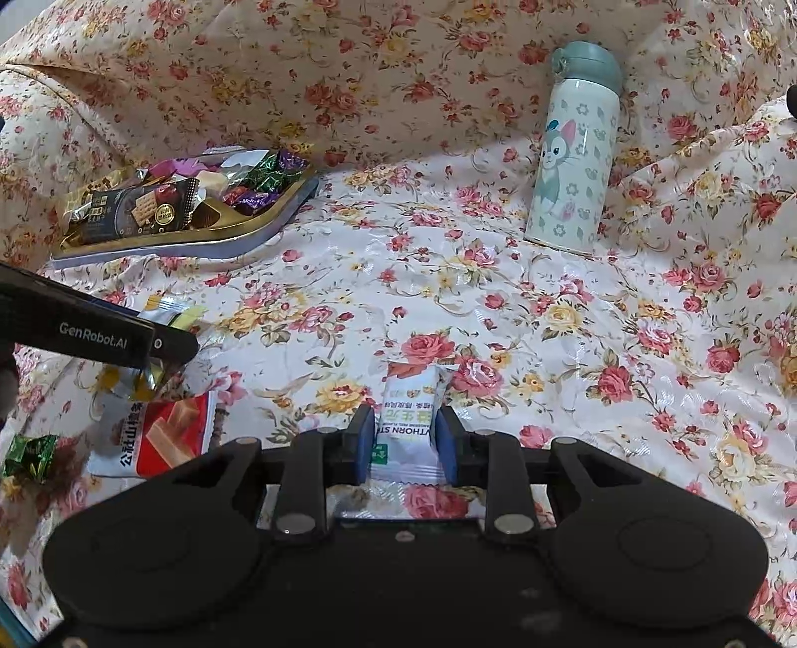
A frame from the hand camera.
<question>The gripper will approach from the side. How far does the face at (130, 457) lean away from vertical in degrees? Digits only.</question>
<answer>79</answer>
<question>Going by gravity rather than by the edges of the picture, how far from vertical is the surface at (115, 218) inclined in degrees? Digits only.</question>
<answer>43</answer>
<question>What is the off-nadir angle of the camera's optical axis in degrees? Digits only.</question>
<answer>48</answer>
